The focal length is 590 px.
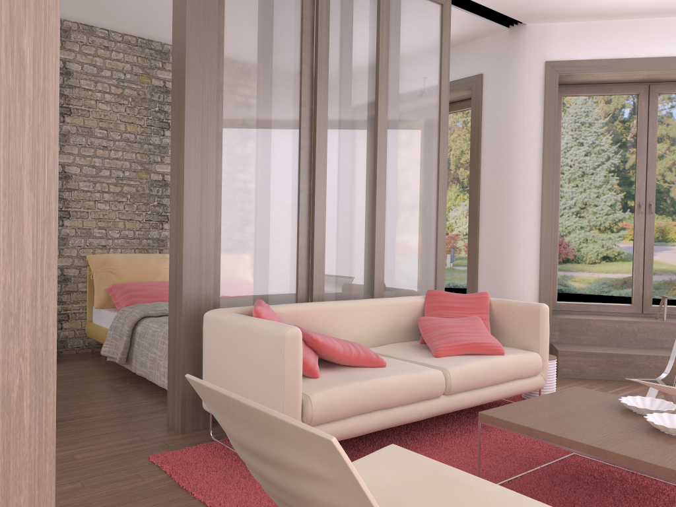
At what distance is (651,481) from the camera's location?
9.40ft

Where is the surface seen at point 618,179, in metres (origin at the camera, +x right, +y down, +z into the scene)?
(2.75, -0.73, 5.74)

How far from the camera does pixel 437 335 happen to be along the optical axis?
3.87 meters

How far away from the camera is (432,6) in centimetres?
474

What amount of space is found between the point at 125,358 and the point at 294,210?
1.87 metres

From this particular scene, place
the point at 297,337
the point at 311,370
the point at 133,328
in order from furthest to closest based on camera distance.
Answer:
1. the point at 133,328
2. the point at 311,370
3. the point at 297,337

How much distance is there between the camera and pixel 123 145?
6.01m

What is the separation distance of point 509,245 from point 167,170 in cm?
366

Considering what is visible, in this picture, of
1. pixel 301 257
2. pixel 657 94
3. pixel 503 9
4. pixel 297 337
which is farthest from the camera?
pixel 657 94

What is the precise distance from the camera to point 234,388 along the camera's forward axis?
10.0 ft

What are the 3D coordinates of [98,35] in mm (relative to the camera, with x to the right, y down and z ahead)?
(-2387, -2164, 5824)

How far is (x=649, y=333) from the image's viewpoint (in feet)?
17.6

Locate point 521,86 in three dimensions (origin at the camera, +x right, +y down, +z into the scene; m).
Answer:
(1.75, -1.59, 5.57)

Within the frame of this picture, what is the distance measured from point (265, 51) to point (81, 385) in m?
2.88

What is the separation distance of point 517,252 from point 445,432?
257 cm

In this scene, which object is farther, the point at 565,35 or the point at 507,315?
the point at 565,35

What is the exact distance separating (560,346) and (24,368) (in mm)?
5421

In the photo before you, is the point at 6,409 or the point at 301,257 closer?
the point at 6,409

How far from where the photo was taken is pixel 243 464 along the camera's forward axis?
9.72ft

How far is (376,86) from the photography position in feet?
14.4

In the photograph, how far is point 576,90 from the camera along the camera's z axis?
5780 mm

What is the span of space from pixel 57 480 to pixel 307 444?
81.7 inches

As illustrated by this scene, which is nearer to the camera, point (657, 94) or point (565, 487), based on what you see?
point (565, 487)
